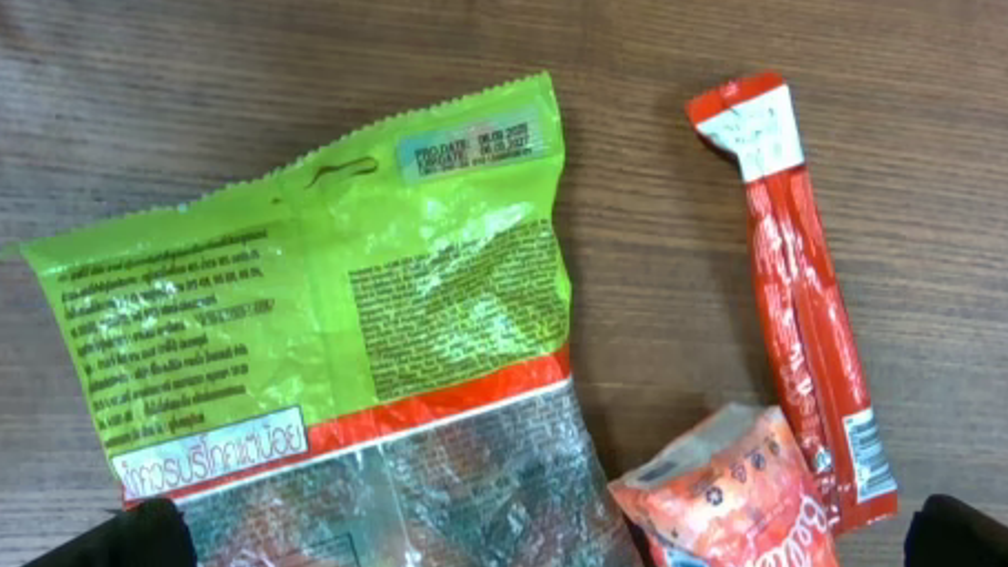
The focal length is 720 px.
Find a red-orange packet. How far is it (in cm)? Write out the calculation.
Pixel: (741, 114)
Opposite edges: (732, 83), (874, 519)
Size in the image = sqrt((874 - 732)^2 + (519 - 83)^2) = 459 px
Real size: about 15.1 cm
Distance from the camera = focal length * real size / size in the image = 720 * 15.1 / 459 = 23.7 cm
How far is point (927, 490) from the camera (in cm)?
24.9
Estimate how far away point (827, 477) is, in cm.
23.4
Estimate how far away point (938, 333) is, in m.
0.249
